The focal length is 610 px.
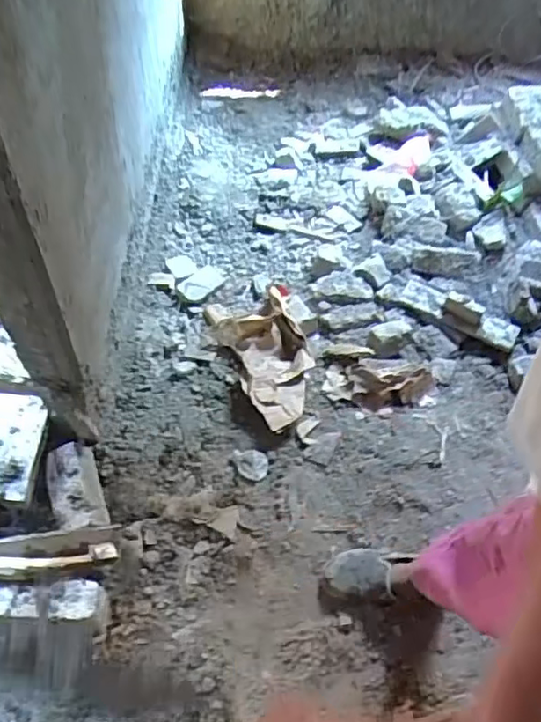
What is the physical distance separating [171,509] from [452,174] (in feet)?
4.919

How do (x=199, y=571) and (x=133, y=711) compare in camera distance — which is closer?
(x=133, y=711)

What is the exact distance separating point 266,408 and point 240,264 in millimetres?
619

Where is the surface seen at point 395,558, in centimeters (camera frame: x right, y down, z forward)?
(27.0, 42.7, 132.9)

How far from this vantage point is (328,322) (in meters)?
1.786

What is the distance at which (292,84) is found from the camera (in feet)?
7.963

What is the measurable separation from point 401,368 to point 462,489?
0.358 meters

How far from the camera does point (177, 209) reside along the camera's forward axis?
2.052 metres

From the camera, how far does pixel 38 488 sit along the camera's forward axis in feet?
4.241

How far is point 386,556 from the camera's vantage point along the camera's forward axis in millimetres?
1332

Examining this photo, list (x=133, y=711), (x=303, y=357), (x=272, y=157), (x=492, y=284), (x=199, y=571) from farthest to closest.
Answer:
(x=272, y=157) > (x=492, y=284) > (x=303, y=357) > (x=199, y=571) > (x=133, y=711)

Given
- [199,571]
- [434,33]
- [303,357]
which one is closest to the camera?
[199,571]

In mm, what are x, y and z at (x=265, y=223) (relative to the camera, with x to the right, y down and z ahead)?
(-18, -465, 2055)

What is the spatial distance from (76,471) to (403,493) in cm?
76.0

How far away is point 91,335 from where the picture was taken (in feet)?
4.408

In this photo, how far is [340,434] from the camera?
5.114ft

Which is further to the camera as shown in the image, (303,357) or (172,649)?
(303,357)

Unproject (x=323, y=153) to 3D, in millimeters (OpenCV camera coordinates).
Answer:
(198, -779, 2287)

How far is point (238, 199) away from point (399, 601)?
1.384 meters

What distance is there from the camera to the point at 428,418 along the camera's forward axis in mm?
1633

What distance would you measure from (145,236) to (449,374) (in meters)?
1.000

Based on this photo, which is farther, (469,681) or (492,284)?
(492,284)

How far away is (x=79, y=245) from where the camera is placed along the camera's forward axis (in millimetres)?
1218
